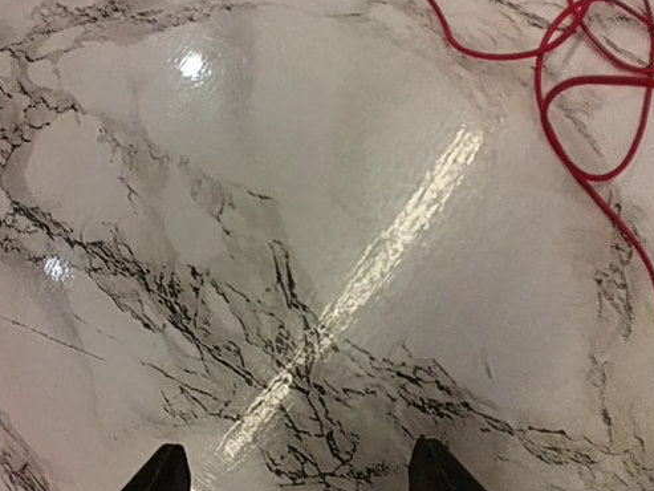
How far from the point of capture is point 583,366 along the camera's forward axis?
11.7cm

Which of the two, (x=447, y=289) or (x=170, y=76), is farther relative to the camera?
(x=170, y=76)

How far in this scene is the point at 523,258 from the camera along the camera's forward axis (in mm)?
123

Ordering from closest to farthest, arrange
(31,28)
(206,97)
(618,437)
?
(618,437), (206,97), (31,28)

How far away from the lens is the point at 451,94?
0.13m

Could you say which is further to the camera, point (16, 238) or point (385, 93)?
point (16, 238)

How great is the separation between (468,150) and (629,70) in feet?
0.21

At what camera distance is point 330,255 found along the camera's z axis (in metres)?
0.14

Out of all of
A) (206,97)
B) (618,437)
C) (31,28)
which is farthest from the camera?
(31,28)

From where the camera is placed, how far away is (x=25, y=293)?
0.16m

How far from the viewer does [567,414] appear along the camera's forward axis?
116 mm

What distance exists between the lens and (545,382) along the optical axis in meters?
0.12

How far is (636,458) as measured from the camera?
0.360 feet

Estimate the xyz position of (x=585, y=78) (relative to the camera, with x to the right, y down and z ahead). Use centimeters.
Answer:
(8.1, -5.1, 12.1)

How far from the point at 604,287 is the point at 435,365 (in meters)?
0.06

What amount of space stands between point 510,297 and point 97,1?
20.1 cm

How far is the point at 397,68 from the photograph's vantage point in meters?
0.13

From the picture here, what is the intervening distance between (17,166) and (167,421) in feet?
0.42

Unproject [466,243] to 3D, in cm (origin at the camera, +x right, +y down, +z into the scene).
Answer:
(4.0, 0.0, 12.7)

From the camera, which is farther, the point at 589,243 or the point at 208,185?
the point at 208,185

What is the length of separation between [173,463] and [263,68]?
12.1 cm

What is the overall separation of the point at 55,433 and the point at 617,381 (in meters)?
0.20

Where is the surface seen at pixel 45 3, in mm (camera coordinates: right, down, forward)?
(-138, -120, 174)
